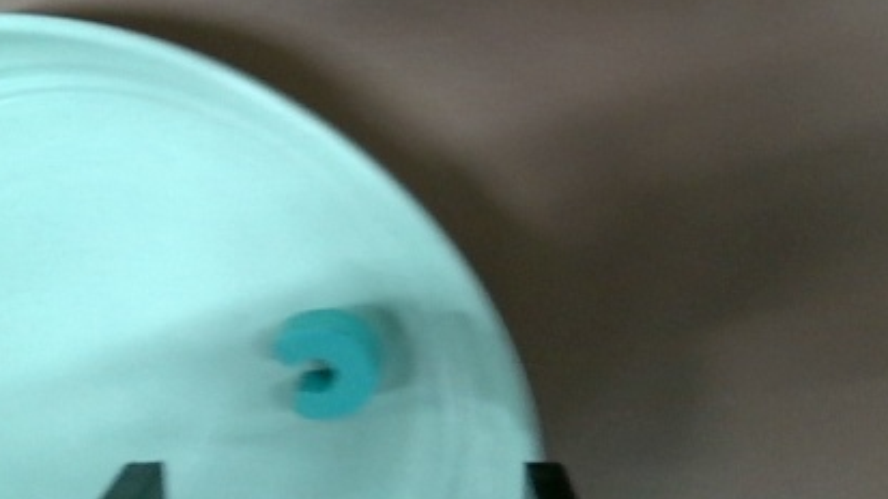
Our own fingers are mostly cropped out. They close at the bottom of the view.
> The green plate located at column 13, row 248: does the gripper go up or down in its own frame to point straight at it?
up
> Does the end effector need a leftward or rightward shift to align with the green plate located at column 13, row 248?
left
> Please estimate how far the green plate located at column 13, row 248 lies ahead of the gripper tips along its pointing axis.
32 millimetres
